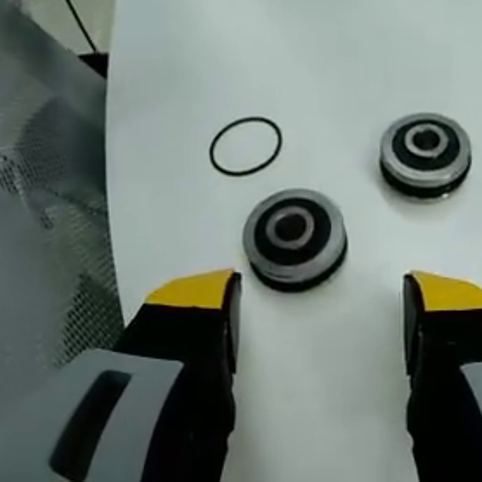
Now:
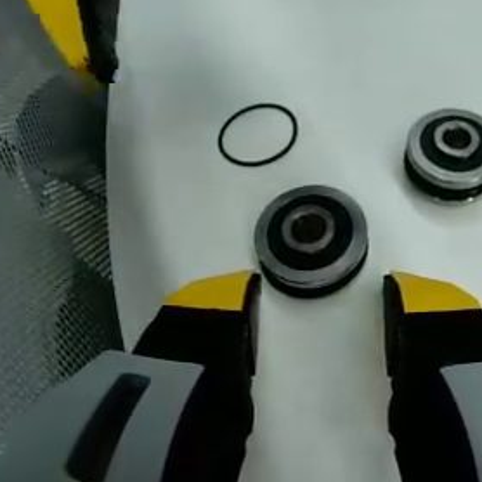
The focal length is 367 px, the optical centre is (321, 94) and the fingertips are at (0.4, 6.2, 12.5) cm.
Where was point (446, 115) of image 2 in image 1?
[417, 119]
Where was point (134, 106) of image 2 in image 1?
[127, 121]
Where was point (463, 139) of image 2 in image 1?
[432, 141]
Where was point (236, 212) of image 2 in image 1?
[227, 217]
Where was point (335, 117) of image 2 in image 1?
[316, 126]
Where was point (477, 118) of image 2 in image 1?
[447, 121]
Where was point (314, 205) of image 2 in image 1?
[296, 206]
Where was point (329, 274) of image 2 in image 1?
[310, 268]
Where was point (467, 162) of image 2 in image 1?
[436, 161]
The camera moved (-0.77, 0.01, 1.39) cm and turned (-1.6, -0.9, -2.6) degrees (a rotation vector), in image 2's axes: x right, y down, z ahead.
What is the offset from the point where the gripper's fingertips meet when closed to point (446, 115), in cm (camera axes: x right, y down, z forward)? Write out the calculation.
Match in image 1: (417, 119)
Lens distortion: too large to triangulate
Depth: about 15.9 cm
Right of the camera: about 5.6 cm
Down from the camera: about 0.9 cm
From the fingertips = (right, down, depth) - fingertips = (5.6, 0.9, 15.9) - (0.4, 6.2, 12.5) = (5.2, -5.3, 3.4) cm
If I closed now, would that point be between the fingertips? no
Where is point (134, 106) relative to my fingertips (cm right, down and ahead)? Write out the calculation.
Match in image 1: (127, 121)
Lens distortion: too large to triangulate
Depth: about 22.3 cm
Right of the camera: about -12.5 cm
Down from the camera: about 0.8 cm
From the fingertips = (right, down, depth) - fingertips = (-12.5, 0.8, 22.3) - (0.4, 6.2, 12.5) = (-12.9, -5.4, 9.8) cm
If I closed now, would that point be between the fingertips? no
